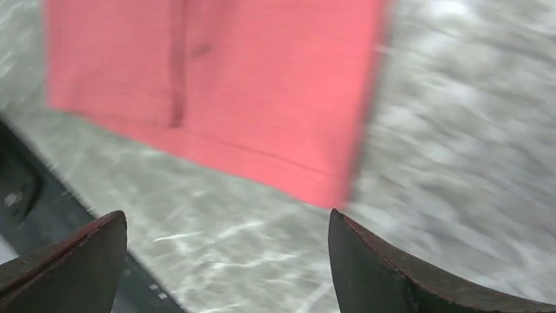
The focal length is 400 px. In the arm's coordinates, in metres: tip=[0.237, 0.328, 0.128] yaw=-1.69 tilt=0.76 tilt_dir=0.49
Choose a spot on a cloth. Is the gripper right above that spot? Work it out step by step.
Cloth: pixel (218, 47)
Going straight down, the gripper lands at: (321, 156)
Offset right in the image ~ -0.072 m
Offset up in the image ~ 0.066 m
Image right, in the arm's axes = (cos(yaw), sin(yaw)) = (cos(-1.69), sin(-1.69)) = (-0.119, -0.993)
Image up, in the arm's axes = (-sin(yaw), cos(yaw)) = (0.993, -0.119)
Move = offset right * image right + offset up * image up = -0.072 * (-0.119, -0.993) + 0.066 * (0.993, -0.119) = (0.074, 0.064) m
New position = tip + move = (0.237, 0.328) + (0.074, 0.064) = (0.311, 0.392) m
Length of the move = sqrt(0.074**2 + 0.064**2) = 0.098 m
Lined up (within 0.02 m)? 0.098 >= 0.02, so no
